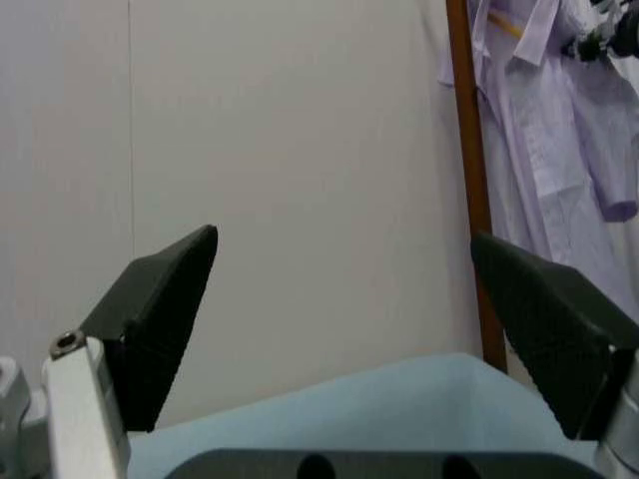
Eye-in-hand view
Query: Guess how far the point at (287, 124) is from the lens. Give it in centimeters.
Result: 62.3 centimeters
Query: Guess how far the point at (22, 288) is from the lens. Give it in centimeters.
Result: 42.9 centimeters
Query: Guess how far the point at (128, 70) is from the lens. Give it in centimeters.
Result: 49.3 centimeters
Query: Guess how far the point at (242, 264) is from the lens. Give it in centimeters.
Result: 55.2 centimeters
Query: Guess how far the point at (85, 167) is from the lens. Give it in centimeters.
Result: 45.3 centimeters
Query: Guess how far the point at (281, 279) is from the lens. Give it in centimeters.
Result: 58.5 centimeters
Query: Camera-to-point at (250, 108) range? Give it in centimeters.
Result: 58.9 centimeters
Query: Length of the straight line joining the point at (85, 167) and the point at (281, 279)? Give it in centimeters.
Result: 32.1 centimeters
